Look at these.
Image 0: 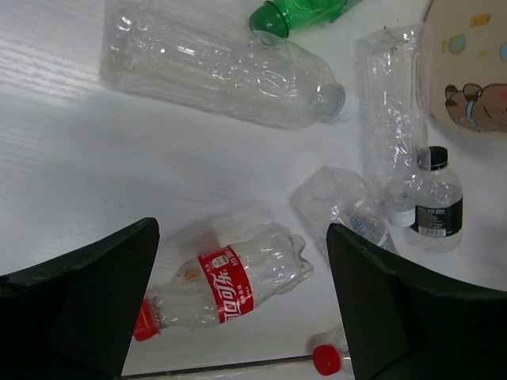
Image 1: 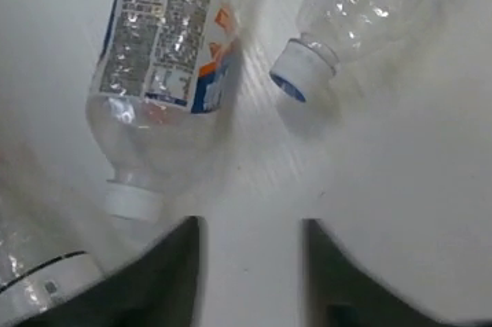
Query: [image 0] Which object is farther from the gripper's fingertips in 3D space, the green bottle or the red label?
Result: The green bottle
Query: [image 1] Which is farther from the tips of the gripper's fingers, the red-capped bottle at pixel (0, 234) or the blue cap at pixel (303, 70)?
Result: The red-capped bottle
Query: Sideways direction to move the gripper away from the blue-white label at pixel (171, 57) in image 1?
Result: Right
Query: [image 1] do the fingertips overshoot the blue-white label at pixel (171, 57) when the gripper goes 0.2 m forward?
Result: Yes
